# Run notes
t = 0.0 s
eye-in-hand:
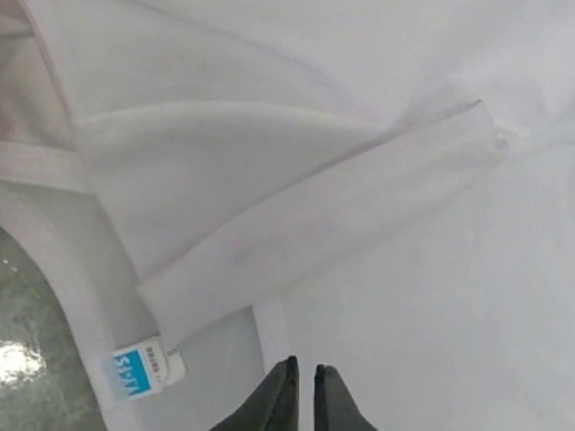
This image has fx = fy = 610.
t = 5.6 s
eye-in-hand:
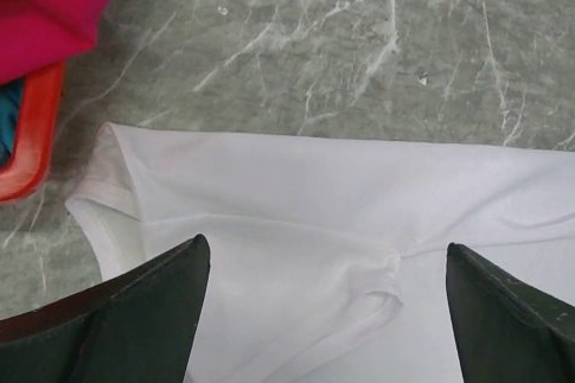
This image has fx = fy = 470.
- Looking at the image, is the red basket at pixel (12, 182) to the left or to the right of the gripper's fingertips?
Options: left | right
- left
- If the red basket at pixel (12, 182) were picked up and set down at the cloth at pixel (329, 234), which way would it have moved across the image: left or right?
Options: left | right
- right
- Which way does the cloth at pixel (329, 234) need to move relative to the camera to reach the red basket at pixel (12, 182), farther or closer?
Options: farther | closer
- closer
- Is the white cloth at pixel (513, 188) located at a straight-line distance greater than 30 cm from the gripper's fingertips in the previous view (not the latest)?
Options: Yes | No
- No
